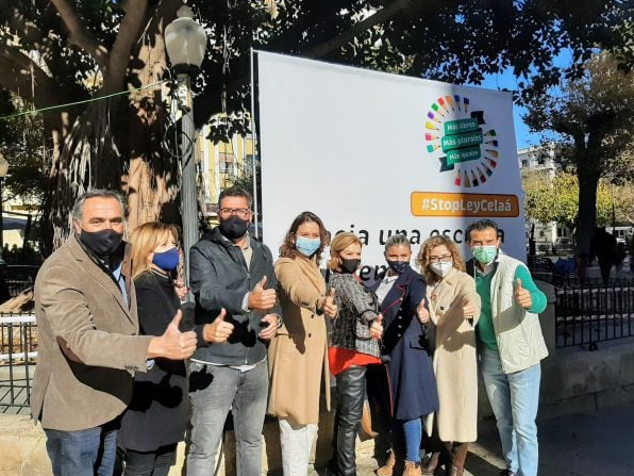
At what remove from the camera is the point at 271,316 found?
3.02 meters

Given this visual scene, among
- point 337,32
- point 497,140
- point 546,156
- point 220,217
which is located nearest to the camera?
point 220,217

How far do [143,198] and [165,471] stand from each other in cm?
512

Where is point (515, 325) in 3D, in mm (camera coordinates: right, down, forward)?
(1305, 574, 3566)

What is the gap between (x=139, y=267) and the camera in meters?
2.81

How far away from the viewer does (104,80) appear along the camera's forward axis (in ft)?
23.3

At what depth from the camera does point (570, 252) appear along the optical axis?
3997 cm

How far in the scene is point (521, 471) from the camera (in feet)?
11.7

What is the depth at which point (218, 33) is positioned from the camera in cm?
945

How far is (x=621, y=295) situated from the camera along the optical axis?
22.1 feet

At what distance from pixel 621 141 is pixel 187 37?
58.9 feet

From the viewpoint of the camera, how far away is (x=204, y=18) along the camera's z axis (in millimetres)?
9348

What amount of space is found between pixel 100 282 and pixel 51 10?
774 cm

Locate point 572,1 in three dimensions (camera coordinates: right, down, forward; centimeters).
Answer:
(392, -362, 833)

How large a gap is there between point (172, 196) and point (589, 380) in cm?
567

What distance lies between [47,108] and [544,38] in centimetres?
853

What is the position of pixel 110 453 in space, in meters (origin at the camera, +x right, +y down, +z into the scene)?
(-1.00, 1.04, 2.59)

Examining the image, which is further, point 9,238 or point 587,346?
point 9,238

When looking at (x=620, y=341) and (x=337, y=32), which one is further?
(x=337, y=32)

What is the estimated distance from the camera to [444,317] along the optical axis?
12.4 feet

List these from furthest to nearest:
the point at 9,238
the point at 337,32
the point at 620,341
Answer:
the point at 9,238, the point at 337,32, the point at 620,341

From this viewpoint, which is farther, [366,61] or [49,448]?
[366,61]

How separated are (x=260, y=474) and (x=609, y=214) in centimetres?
5541
